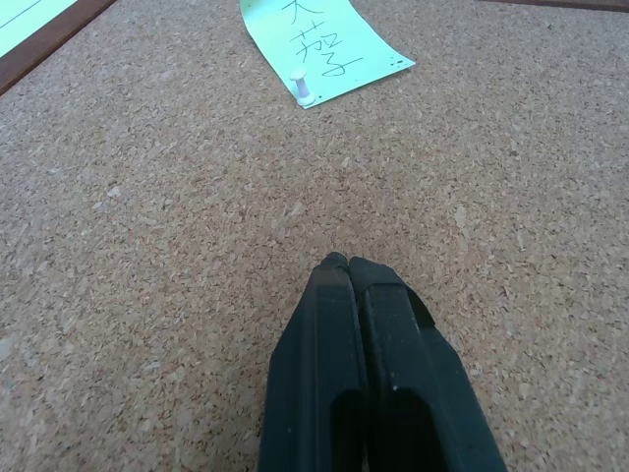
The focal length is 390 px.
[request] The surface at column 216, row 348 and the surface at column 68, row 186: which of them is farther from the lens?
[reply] The surface at column 68, row 186.
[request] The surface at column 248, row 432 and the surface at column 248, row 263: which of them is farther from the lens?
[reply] The surface at column 248, row 263.
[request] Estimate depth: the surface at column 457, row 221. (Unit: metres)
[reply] 0.115 m.
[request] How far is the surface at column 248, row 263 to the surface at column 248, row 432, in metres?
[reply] 0.044 m.
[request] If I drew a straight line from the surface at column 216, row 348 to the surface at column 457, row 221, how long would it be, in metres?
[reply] 0.076 m.
